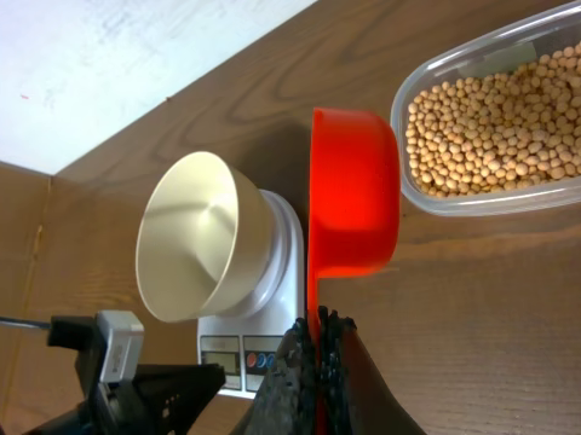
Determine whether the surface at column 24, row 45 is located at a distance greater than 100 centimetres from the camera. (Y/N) N
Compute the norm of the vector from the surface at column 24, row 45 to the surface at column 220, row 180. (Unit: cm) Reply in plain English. The surface at column 220, row 180 lies at a distance from the surface at column 24, row 45 of about 40.8 centimetres.
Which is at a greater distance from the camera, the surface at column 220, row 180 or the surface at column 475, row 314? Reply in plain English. For the surface at column 220, row 180 versus the surface at column 475, row 314, the deeper object is the surface at column 220, row 180.
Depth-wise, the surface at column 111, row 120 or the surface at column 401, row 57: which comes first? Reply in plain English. Of the surface at column 401, row 57 and the surface at column 111, row 120, the one nearer the lens is the surface at column 401, row 57.
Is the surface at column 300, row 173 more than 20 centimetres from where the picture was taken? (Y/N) Y
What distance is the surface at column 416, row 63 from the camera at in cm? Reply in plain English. The z-distance from the camera to the surface at column 416, row 63 is 37.3 centimetres.
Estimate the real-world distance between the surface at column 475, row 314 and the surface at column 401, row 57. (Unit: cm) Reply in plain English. The distance separating the surface at column 475, row 314 and the surface at column 401, row 57 is roughly 25.6 centimetres.
